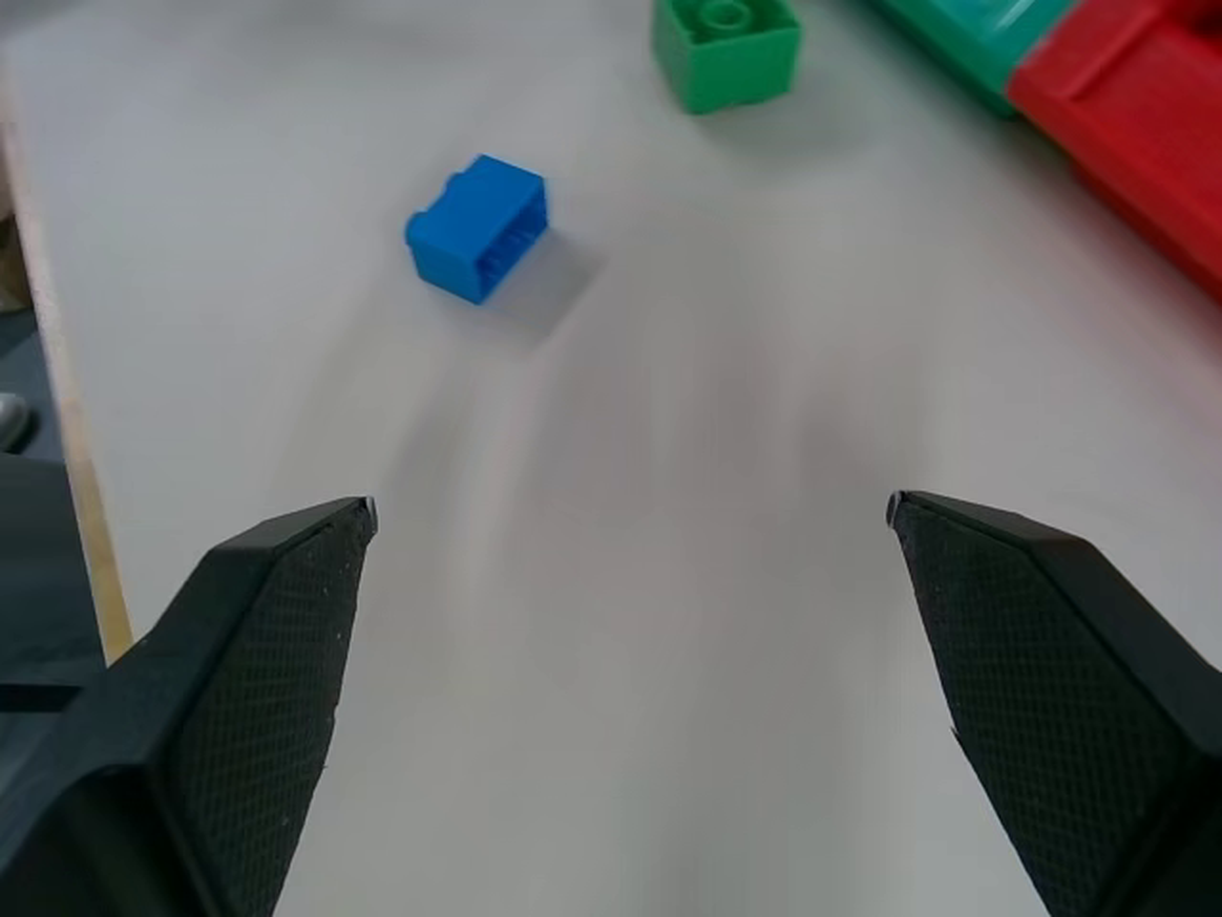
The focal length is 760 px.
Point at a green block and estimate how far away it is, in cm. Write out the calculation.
Location: (728, 52)
Endpoints: (657, 57), (795, 57)
Span in the image = 795 - 657 = 138 px
Actual span ≈ 3.8 cm
Depth = focal length · actual span / span in the image = 760 · 3.8 / 138 = 20.9 cm
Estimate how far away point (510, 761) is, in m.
0.133
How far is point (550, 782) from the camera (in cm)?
13.1
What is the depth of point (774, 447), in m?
0.161
